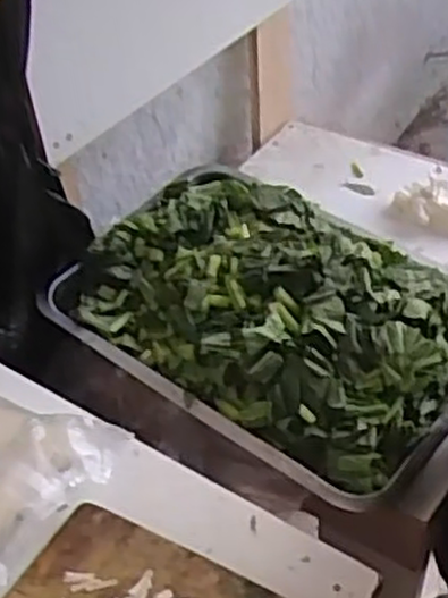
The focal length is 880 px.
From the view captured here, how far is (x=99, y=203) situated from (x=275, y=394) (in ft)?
0.95

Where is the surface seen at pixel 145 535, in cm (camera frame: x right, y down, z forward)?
(-4.7, 14.1, 51.6)

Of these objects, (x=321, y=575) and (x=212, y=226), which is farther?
(x=212, y=226)

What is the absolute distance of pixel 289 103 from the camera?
43.19 inches

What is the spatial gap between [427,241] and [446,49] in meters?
0.67

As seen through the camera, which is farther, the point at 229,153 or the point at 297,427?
the point at 229,153

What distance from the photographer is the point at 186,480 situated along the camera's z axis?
0.56m

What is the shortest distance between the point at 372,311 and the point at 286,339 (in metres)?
0.07

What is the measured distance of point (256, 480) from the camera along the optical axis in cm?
67.4

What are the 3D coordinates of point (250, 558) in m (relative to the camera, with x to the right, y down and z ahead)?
(0.016, 0.155, 0.518)

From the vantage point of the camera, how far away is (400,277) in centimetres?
70.4

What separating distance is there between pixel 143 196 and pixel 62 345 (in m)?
0.25

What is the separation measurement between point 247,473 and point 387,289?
0.18m

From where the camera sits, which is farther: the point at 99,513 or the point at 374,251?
the point at 374,251

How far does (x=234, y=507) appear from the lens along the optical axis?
549mm

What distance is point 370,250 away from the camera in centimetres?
72.1

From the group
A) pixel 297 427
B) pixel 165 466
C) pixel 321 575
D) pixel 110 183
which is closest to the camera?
pixel 321 575

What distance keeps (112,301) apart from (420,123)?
0.82 metres

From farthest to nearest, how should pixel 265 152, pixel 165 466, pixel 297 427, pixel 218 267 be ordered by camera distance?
pixel 265 152 → pixel 218 267 → pixel 297 427 → pixel 165 466

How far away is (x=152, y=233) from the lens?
75.4 centimetres

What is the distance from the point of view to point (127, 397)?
690 millimetres

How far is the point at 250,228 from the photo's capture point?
2.429ft

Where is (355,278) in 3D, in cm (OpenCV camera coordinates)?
(10.1, -1.5, 69.0)
